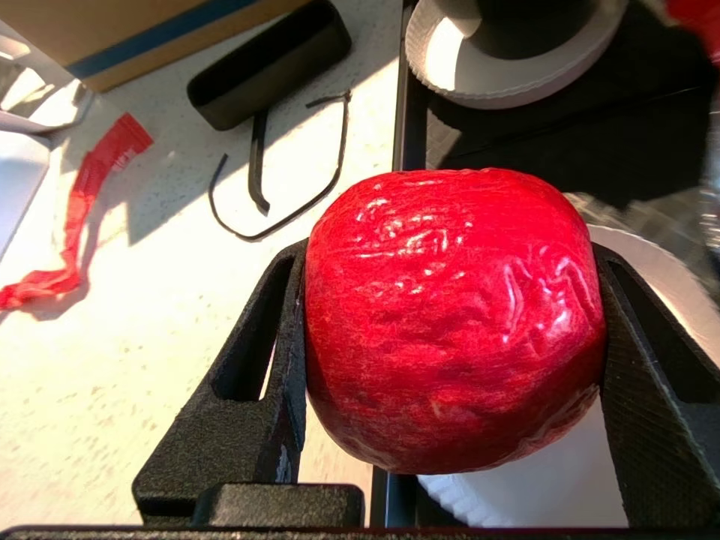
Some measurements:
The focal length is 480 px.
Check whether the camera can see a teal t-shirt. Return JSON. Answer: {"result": false}
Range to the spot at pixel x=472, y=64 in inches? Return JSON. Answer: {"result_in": 9.4}
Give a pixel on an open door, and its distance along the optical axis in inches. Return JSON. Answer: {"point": null, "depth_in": null}
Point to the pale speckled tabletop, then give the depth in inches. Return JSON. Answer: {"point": [115, 337], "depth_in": 11.9}
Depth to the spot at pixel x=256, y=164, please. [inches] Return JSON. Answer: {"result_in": 12.0}
